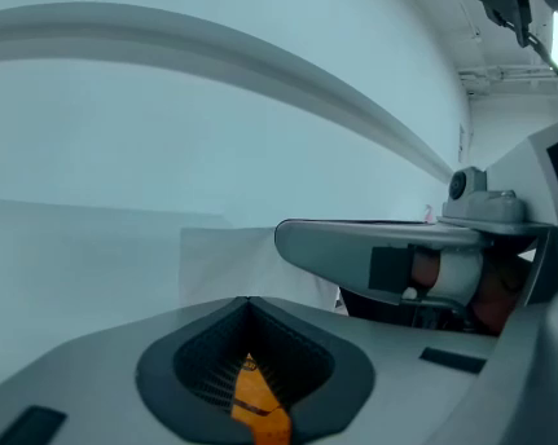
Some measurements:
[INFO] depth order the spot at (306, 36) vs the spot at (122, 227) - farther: The spot at (306, 36)
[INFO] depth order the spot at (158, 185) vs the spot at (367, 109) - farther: The spot at (367, 109)
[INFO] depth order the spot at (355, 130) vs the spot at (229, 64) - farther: The spot at (355, 130)
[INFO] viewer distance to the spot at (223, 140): 29.2 inches
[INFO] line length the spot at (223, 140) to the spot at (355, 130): 35.0 inches
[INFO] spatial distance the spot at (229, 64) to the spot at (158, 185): 23.6 inches
